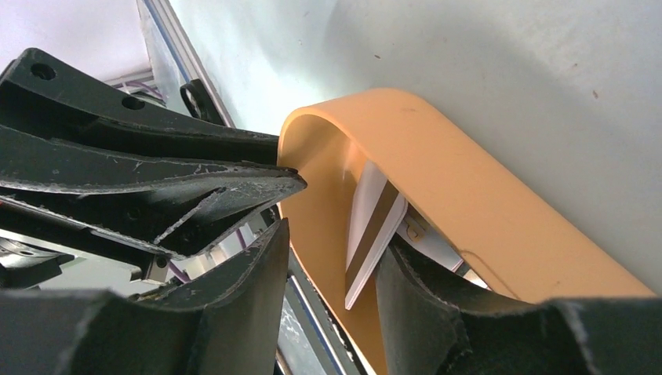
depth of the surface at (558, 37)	8 cm
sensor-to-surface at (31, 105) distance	14 cm
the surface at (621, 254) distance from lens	9 cm
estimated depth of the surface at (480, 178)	10 cm
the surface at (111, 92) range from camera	15 cm
